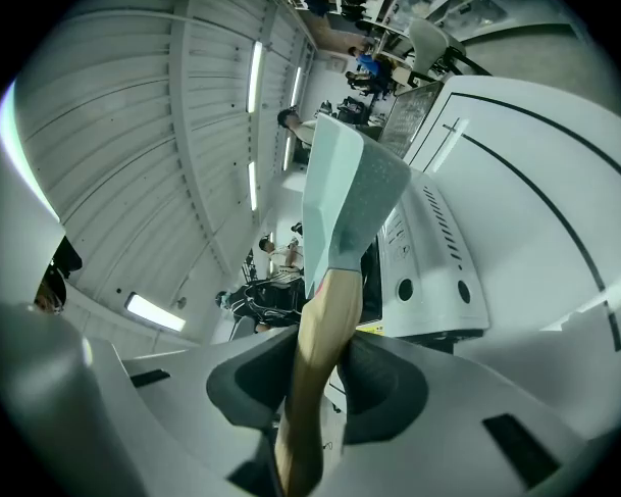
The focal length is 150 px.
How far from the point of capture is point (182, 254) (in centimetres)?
215.0

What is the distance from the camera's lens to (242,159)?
317.1 centimetres

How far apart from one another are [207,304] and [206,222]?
2.084 m

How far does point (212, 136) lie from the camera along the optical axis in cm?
198.0

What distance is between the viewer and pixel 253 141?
3.164 m

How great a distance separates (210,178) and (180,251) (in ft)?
4.531

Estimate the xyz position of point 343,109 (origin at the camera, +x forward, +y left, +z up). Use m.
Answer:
(3.489, -0.904, 4.033)

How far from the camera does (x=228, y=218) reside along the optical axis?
3456 millimetres

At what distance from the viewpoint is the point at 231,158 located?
2.772 m

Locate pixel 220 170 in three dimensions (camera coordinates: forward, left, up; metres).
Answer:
(2.580, 1.757, 1.512)

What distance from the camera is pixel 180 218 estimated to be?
1963 mm

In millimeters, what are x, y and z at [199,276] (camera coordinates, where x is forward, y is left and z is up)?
(2766, 2308, -560)

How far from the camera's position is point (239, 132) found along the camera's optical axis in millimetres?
2615

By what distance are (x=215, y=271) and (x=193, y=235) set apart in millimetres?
1361

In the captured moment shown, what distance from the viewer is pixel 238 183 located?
3377 millimetres
